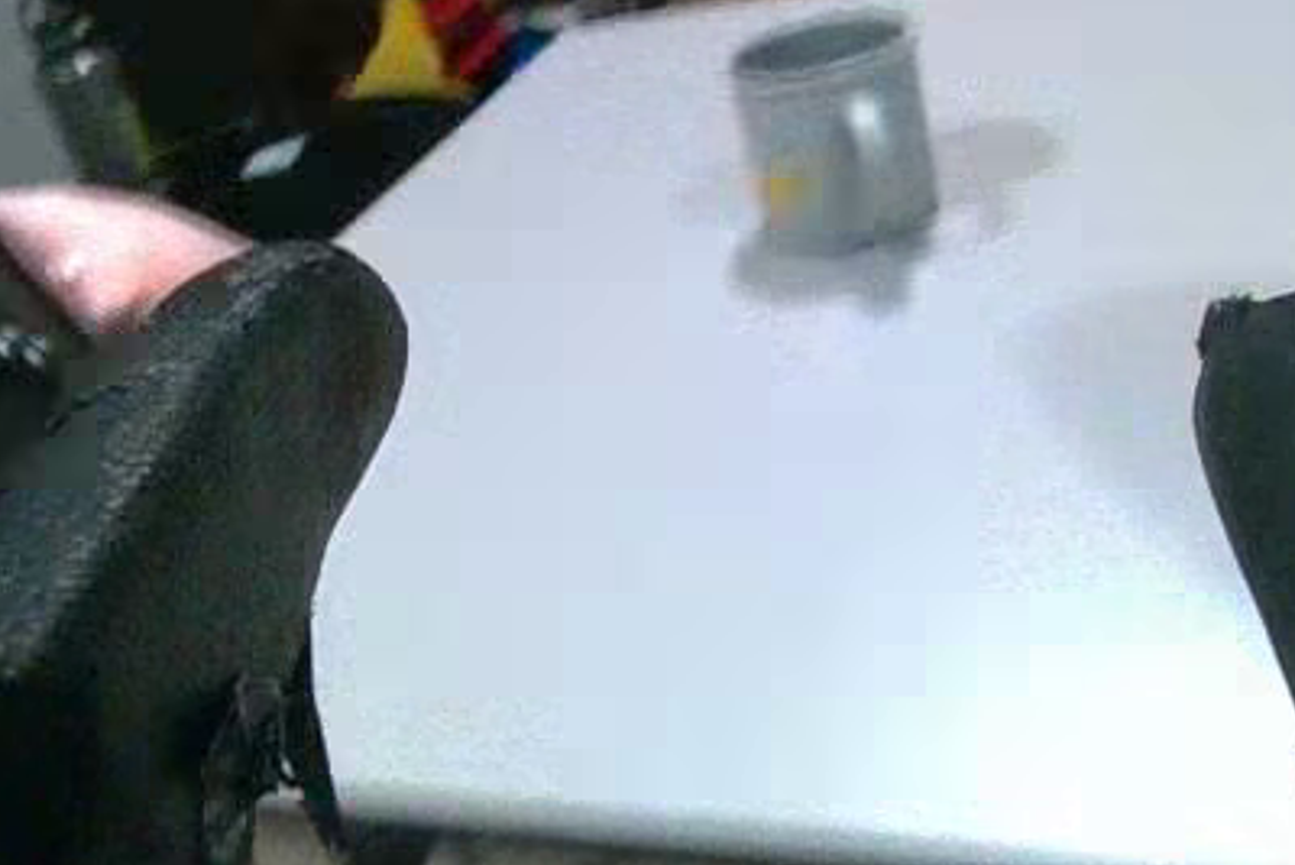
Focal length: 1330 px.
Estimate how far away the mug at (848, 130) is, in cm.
54.4
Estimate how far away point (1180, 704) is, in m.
0.31
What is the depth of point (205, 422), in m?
0.07
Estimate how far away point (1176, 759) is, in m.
0.29
